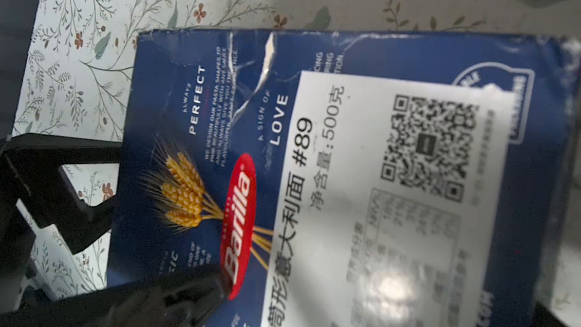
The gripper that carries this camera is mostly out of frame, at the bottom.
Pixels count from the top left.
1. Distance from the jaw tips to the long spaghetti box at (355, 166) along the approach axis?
0.7 inches
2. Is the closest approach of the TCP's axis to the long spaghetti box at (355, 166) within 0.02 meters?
No
